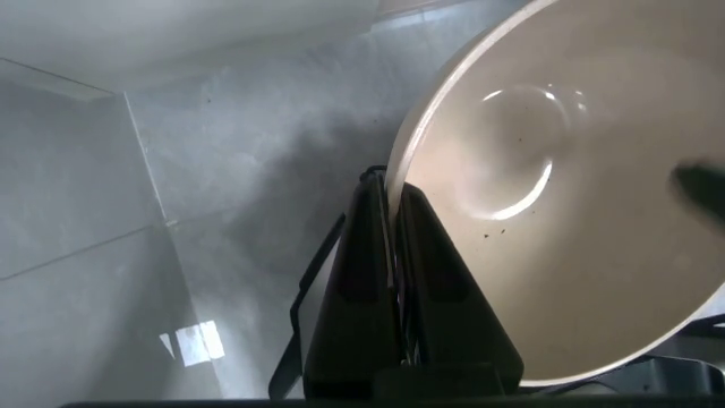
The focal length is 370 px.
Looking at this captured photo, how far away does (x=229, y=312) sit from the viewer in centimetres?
75.2

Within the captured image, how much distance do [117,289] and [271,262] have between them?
0.274 m

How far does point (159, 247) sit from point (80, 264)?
0.197 metres

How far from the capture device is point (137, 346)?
547 millimetres

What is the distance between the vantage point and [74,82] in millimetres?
465

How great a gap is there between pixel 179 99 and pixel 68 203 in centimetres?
28.5

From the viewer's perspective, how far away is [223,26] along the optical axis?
39.4 centimetres

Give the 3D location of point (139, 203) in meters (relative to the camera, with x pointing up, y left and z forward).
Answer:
(0.012, 0.386, 0.639)

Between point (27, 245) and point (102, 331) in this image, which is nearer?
point (27, 245)

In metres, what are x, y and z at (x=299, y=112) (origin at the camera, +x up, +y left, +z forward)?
(0.184, 0.117, 0.701)

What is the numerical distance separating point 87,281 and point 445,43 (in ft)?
2.306

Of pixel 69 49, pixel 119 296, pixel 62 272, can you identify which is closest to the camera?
pixel 69 49

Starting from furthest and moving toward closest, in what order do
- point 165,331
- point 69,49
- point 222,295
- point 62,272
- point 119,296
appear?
1. point 222,295
2. point 165,331
3. point 119,296
4. point 62,272
5. point 69,49

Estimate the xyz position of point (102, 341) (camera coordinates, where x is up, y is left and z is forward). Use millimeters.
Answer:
(-172, 338, 478)

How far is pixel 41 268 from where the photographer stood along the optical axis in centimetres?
41.4

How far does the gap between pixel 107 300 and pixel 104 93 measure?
1.035 feet

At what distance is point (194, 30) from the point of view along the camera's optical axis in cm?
38.2

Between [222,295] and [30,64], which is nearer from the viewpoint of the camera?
[30,64]

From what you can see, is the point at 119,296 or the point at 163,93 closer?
the point at 119,296

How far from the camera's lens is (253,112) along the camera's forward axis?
692mm

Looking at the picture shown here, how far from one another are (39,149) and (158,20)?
0.807 feet

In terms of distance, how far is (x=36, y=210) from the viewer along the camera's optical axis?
1.380 feet

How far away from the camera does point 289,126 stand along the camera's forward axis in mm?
703
